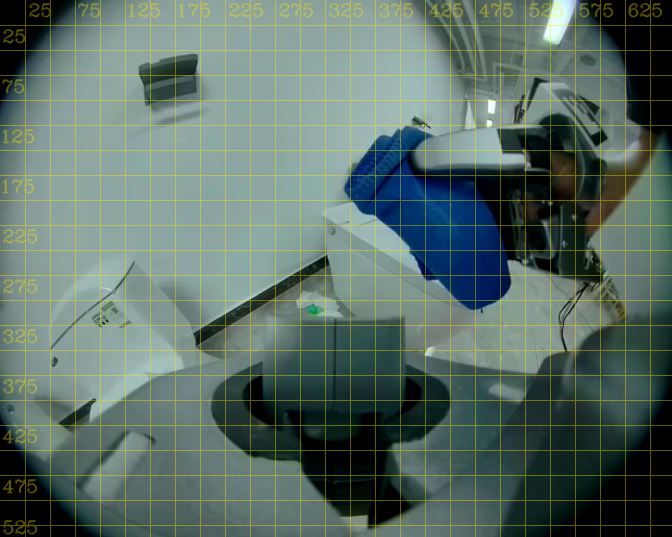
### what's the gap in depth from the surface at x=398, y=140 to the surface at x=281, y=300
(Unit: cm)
84.4 cm

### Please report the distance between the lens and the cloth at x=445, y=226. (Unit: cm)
9.9 cm

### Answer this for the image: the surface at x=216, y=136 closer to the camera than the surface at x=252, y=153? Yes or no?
yes

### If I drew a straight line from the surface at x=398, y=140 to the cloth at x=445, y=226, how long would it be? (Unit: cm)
7.1 cm

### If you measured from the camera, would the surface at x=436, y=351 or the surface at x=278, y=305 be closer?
the surface at x=436, y=351

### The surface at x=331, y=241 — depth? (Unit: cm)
66.7 cm

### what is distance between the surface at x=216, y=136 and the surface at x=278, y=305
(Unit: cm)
86.7 cm

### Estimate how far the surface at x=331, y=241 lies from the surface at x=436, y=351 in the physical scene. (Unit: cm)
74.0 cm

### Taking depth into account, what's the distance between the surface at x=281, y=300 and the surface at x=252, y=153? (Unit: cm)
78.0 cm

